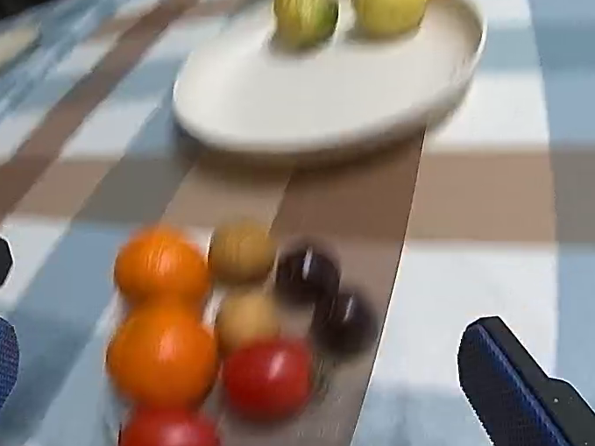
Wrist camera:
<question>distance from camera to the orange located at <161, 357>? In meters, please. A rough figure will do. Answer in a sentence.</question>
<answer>Its depth is about 0.18 m.</answer>
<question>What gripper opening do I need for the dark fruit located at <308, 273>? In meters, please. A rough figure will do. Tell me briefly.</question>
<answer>About 0.03 m, judging by the image.</answer>
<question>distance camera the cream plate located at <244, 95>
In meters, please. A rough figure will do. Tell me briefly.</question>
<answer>About 0.36 m from the camera.</answer>
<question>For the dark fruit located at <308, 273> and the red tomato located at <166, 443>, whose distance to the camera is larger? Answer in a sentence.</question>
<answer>It would be the dark fruit.</answer>
